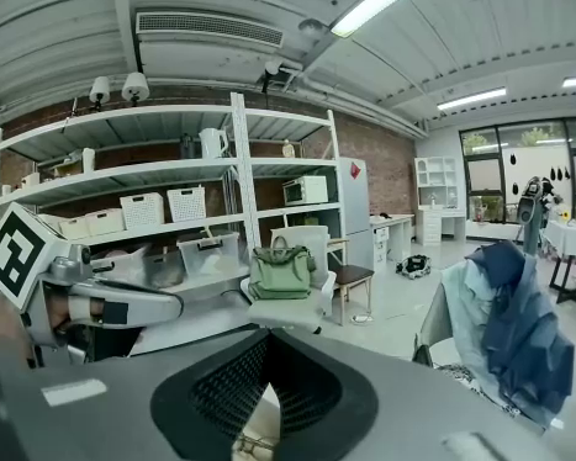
Check whether the point at (132, 318) lies at a greater depth than the point at (138, 97). (Y/N) Answer: N
what is distance of the point at (380, 222) to the camera
(Unit: cm) Answer: 232.0 cm
How do the point at (427, 121) and the point at (246, 301) compare, which is closer to the camera? Answer: the point at (246, 301)
Tell me the distance from the camera to the point at (174, 310). (Unit: cm) Answer: 15.1 cm
How much distance separates the camera from the point at (273, 318), in cm? Answer: 98.8 cm
